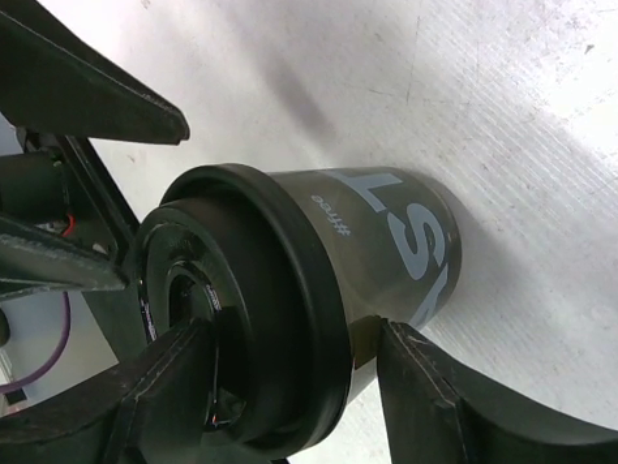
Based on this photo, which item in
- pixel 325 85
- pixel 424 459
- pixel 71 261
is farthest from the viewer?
pixel 325 85

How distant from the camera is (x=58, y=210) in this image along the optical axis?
16.99 inches

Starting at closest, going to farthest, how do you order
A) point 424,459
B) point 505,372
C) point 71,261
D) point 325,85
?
point 424,459 → point 71,261 → point 505,372 → point 325,85

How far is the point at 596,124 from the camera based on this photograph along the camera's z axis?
16.2 centimetres

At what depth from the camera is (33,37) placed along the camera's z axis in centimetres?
15.5

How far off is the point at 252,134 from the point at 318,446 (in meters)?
0.180

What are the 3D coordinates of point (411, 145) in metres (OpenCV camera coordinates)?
(0.041, -0.035, 0.209)

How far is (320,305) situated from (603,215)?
104 millimetres

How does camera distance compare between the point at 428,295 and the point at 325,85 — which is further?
the point at 325,85

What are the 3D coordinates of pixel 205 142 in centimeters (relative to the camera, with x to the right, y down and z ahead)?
(-6.1, -5.3, 30.4)

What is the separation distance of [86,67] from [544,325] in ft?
0.590

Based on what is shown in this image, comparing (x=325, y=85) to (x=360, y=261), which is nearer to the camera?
(x=360, y=261)

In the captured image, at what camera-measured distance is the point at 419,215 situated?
18.2cm

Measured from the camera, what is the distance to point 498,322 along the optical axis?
19.9 centimetres

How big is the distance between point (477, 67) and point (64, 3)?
0.341 m

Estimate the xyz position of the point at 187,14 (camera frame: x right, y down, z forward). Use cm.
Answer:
(-6.9, -12.2, 29.1)

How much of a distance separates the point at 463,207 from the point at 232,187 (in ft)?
0.323

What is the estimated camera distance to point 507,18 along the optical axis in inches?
6.85

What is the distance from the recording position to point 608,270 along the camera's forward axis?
0.168m

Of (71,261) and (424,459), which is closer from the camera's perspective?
(424,459)

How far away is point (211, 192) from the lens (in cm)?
15.1

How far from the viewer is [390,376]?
132mm

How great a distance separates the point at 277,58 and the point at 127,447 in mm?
211
